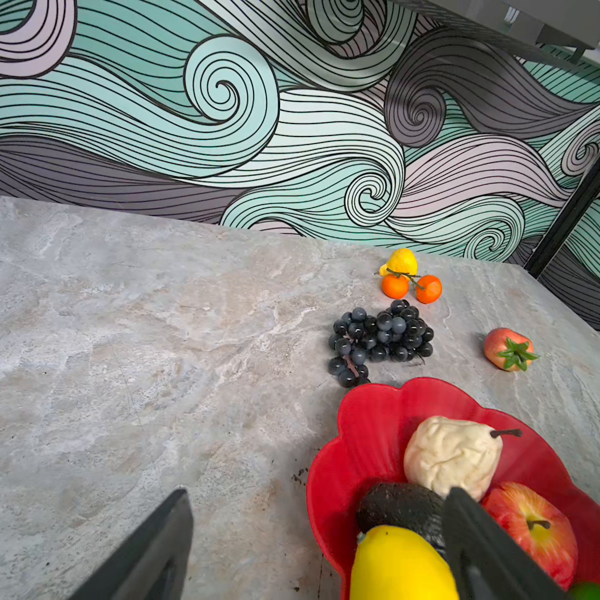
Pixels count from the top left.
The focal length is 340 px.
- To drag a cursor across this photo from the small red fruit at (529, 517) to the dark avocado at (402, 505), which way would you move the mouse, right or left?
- left
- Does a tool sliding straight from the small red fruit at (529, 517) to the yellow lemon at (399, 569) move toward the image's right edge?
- no
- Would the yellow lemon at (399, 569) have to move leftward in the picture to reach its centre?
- yes
